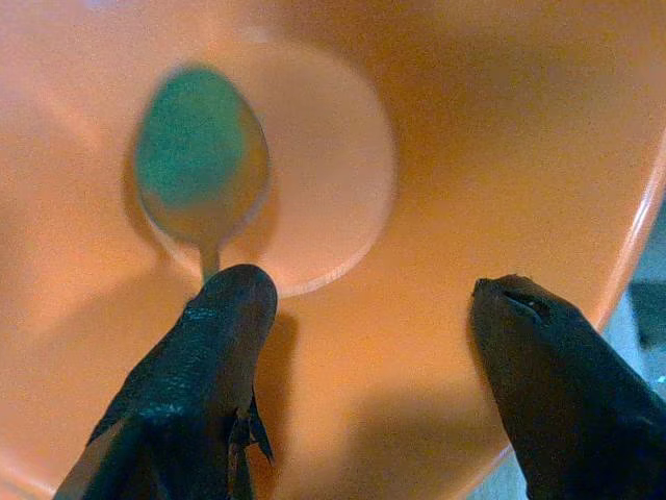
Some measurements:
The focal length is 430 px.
From the viewpoint of this photo, point (315,129) is 153 mm away.
Relative to the camera, point (329,113) sits at a depth of 154 mm.
The image puts point (572,349) at a depth of 69 mm.
Between point (99,228) and point (258,285), the one more in the foreground is point (258,285).
The 3D distance between point (329,113) and point (572,349) comes to 115 mm.
